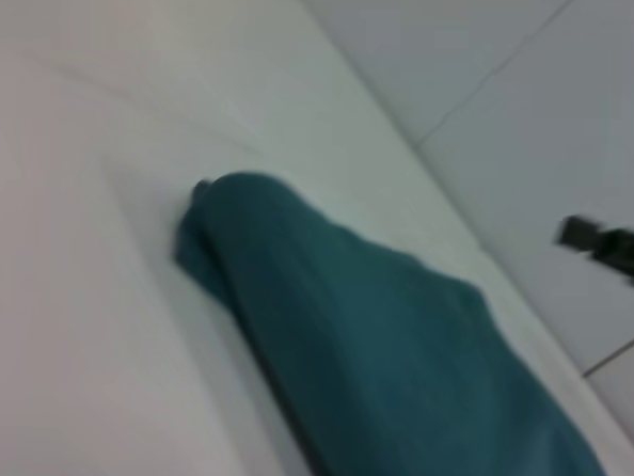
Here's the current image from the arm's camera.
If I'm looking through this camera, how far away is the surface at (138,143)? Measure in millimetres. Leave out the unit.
346

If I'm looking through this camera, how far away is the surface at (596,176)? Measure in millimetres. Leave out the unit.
772

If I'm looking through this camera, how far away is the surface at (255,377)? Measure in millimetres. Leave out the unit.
280

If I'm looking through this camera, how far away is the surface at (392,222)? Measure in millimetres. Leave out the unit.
601

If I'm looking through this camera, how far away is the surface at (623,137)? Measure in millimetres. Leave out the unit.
761

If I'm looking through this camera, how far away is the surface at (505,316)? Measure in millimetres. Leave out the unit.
668

